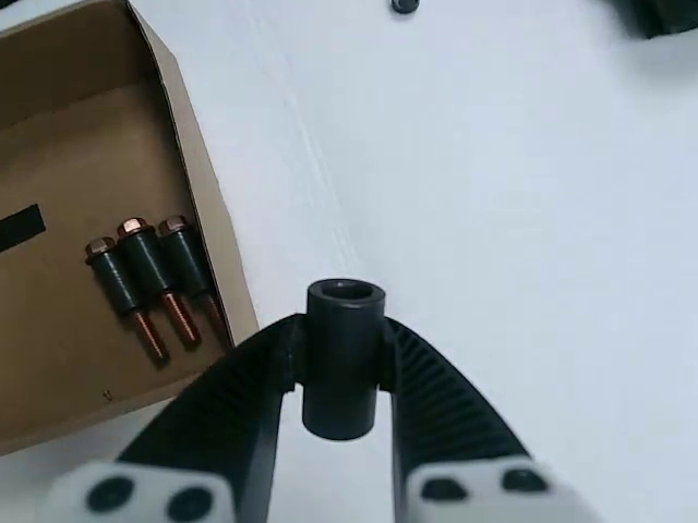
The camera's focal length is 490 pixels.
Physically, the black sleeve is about 4.4 cm in length.
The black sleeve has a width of 2.1 cm.
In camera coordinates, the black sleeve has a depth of 12.8 cm.
